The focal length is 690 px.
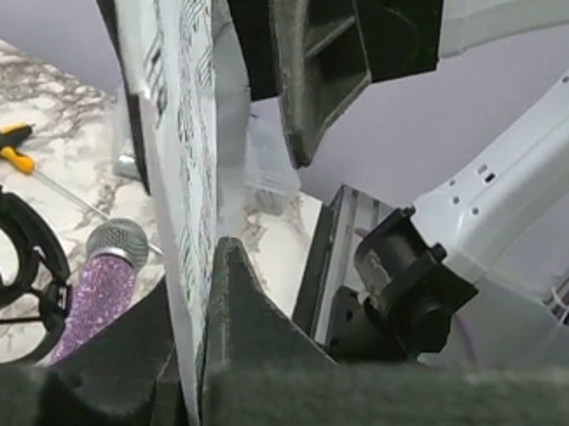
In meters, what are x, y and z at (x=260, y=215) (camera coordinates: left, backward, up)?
(0.026, -0.747, -0.002)

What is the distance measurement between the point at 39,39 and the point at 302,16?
716 mm

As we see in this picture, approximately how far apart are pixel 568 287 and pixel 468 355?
224 mm

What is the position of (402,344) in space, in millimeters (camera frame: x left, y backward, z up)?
(-92, -550, -102)

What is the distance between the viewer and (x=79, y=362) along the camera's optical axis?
8.1 cm

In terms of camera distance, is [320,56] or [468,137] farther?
[468,137]

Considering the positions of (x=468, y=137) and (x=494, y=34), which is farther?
(x=468, y=137)

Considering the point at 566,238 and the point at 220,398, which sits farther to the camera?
the point at 566,238

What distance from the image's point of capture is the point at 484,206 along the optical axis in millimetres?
503

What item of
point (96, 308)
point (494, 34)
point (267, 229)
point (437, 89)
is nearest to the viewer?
point (494, 34)

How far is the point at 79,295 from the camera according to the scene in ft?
1.63

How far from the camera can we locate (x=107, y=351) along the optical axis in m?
0.09

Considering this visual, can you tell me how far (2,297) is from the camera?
0.28m

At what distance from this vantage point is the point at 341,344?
0.59 m

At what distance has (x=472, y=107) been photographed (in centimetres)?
79.4

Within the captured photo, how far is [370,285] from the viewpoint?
551 mm

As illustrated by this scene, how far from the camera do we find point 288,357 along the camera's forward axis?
0.08 metres

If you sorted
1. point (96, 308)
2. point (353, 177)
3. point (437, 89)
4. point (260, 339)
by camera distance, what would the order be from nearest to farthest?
point (260, 339) → point (96, 308) → point (437, 89) → point (353, 177)

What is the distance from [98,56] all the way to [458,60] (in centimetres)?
43.0

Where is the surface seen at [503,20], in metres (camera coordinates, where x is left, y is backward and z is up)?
(-0.122, -0.383, 0.108)

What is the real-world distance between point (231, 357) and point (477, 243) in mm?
449

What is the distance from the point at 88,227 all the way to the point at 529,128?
1.231ft

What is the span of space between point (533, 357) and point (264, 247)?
1.041 feet
